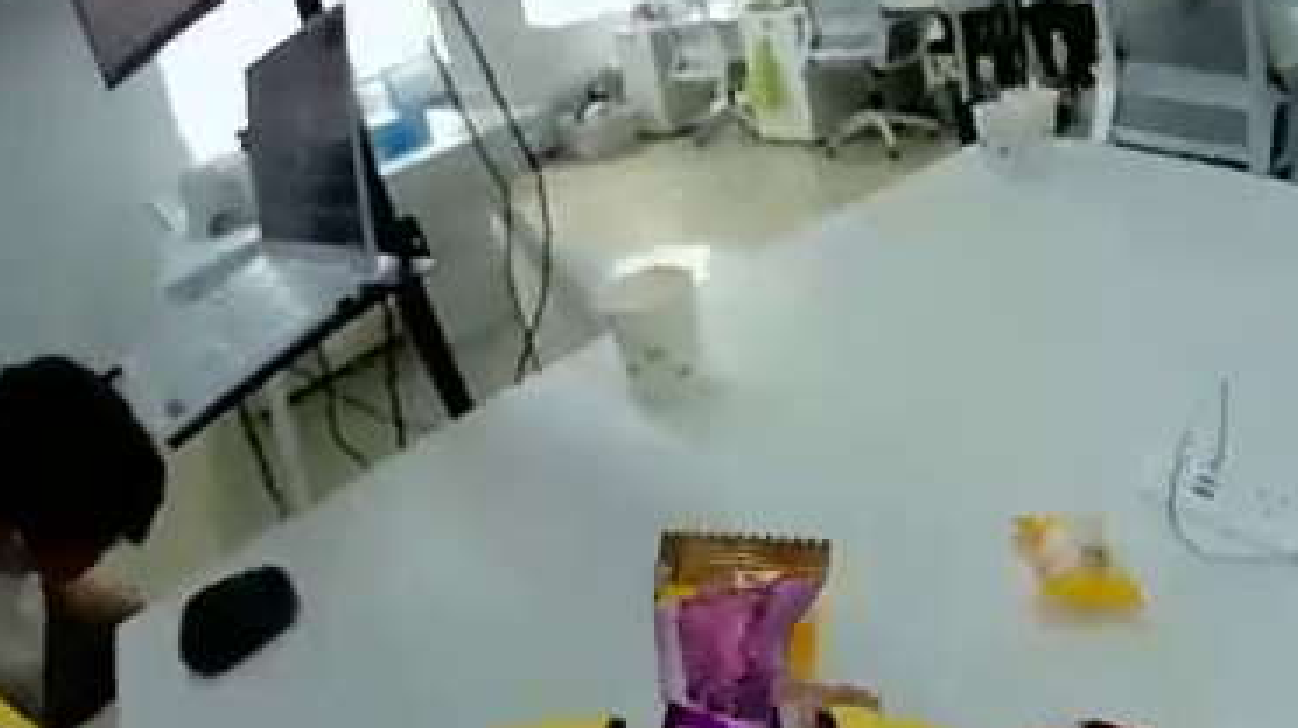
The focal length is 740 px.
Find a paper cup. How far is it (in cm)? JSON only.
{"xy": [652, 309], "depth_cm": 51.6}
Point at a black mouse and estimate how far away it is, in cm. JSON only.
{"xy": [246, 607], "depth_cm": 40.4}
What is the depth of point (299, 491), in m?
1.85
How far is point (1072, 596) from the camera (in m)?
0.31
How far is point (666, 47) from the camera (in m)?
4.32
